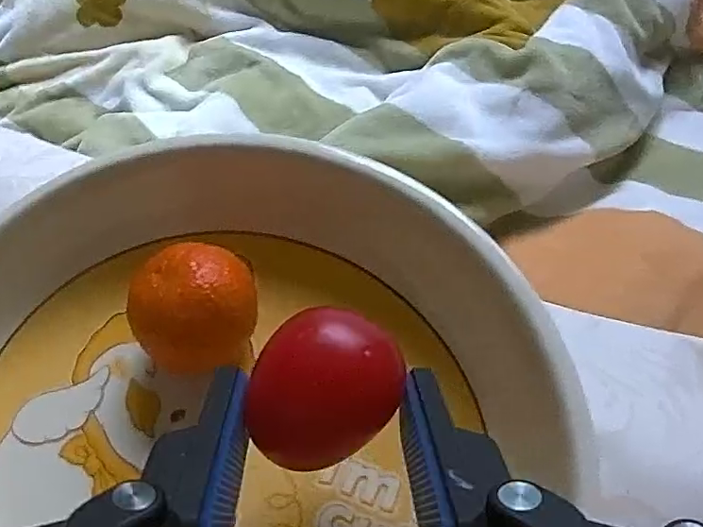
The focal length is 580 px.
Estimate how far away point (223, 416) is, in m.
0.099
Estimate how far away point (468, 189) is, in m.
0.360
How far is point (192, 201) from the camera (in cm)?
17.9
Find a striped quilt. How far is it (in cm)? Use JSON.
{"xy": [688, 112], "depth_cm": 44.7}
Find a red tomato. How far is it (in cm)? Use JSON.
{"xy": [326, 377], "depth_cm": 10.5}
